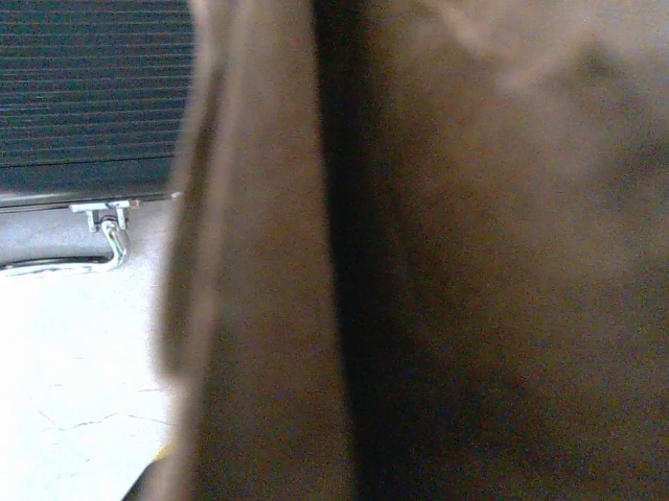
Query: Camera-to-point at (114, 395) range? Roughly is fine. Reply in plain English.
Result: 25 cm from the camera.
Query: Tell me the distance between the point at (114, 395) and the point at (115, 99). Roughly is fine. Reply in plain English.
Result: 17 cm
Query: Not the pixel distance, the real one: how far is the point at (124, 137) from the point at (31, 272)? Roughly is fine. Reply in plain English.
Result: Roughly 12 cm.
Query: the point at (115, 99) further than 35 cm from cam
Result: no
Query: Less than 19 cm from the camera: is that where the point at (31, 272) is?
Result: no
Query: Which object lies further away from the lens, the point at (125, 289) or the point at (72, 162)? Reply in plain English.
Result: It would be the point at (125, 289).
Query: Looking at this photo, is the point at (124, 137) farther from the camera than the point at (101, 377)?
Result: no
